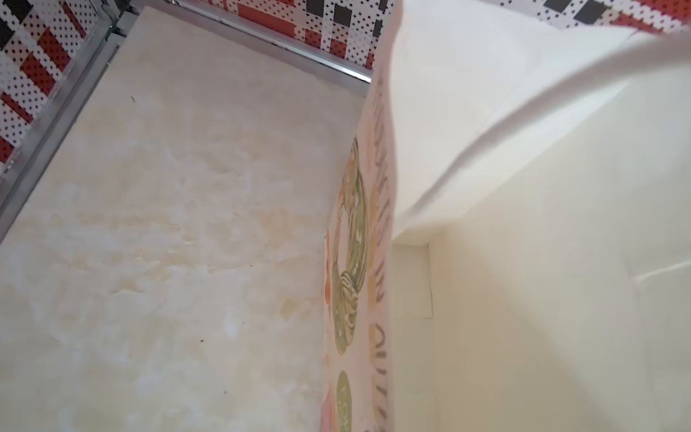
**Question:** between point (261, 78) and point (612, 3) which is further from camera
**Answer:** Point (261, 78) is further.

**Question:** Between point (183, 319) and point (77, 54), which is nearer the lens?
**Answer:** Point (183, 319), I think.

**Question:** So how far away from us is point (102, 163) in this picture?
**Answer:** About 36.9 cm.

**Question:** Now determine: point (29, 163) or point (84, 408), which is farther from the camera?
**Answer:** Point (29, 163) sits farther back.

